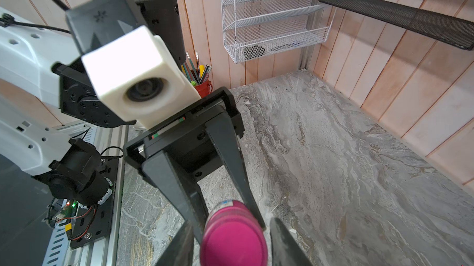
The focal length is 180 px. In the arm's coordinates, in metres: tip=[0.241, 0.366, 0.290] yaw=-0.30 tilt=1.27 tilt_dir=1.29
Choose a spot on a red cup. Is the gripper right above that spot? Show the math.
Red cup: at (234, 252)
Going straight down, the gripper lands at: (234, 229)
Error right in the picture: about 0.000 m
Error up in the picture: about -0.013 m
Picture right, in the arm's axes = (cos(yaw), sin(yaw)) = (cos(-0.30), sin(-0.30)) = (0.955, -0.296)
Picture up, in the arm's axes = (-sin(yaw), cos(yaw)) = (0.296, 0.955)
Move = error right * picture right + error up * picture up = 0.000 * (0.955, -0.296) + (-0.013) * (0.296, 0.955) = (-0.004, -0.012) m
Goal = tip + move = (0.241, 0.366) + (-0.004, -0.012) = (0.237, 0.354) m
Length of the move = sqrt((-0.004)^2 + (-0.012)^2) = 0.013 m
Lined up (within 0.02 m)? 0.013 < 0.02, so yes
